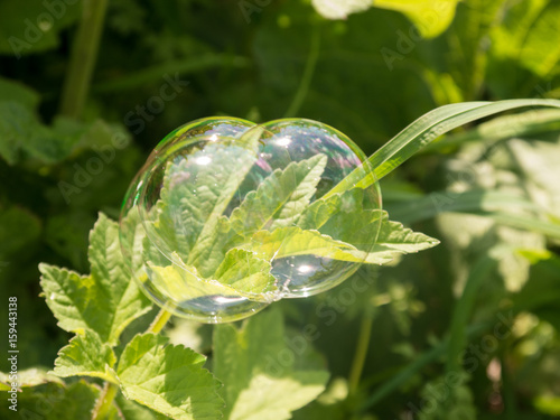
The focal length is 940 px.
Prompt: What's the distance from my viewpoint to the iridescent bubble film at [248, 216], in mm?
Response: 265 mm

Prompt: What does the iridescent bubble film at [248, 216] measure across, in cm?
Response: 7.5 cm

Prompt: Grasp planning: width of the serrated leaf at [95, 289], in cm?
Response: 3.2 cm

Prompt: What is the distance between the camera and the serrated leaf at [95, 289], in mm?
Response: 279 mm

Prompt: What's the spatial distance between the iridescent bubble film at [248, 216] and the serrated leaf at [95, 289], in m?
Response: 0.053 m

